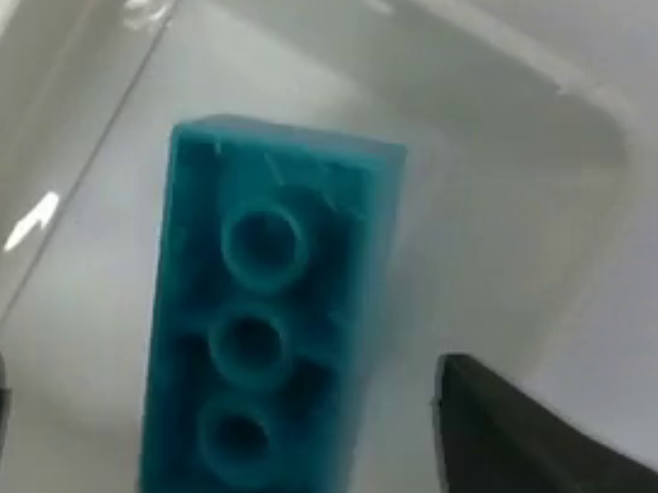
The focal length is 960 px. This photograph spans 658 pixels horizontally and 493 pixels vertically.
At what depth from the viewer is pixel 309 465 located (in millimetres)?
161

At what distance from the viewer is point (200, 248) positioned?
159 mm

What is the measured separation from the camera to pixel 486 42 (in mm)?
175

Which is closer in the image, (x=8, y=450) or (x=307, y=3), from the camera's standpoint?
(x=307, y=3)

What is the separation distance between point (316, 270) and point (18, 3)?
0.291 feet

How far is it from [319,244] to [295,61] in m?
0.11

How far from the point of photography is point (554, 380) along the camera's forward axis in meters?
0.28

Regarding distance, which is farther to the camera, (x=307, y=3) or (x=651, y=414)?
(x=651, y=414)

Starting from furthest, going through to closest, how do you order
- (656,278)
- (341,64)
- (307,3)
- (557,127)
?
(656,278), (341,64), (307,3), (557,127)

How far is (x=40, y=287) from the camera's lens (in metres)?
0.26

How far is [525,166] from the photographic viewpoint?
0.689ft

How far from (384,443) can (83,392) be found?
3.46 inches

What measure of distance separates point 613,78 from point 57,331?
6.67 inches

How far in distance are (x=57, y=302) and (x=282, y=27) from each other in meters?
0.10

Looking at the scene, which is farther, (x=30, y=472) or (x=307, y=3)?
(x=30, y=472)

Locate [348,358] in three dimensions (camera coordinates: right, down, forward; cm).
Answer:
(0.3, 1.9, 15.9)

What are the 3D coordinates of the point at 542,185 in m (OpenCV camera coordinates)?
(0.043, -0.012, 0.199)

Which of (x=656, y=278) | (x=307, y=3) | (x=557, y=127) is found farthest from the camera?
(x=656, y=278)

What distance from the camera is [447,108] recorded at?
240 mm

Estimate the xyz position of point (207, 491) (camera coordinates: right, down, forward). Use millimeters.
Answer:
(-21, 42, 161)

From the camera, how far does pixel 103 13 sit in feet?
0.83

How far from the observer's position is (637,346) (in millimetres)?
280
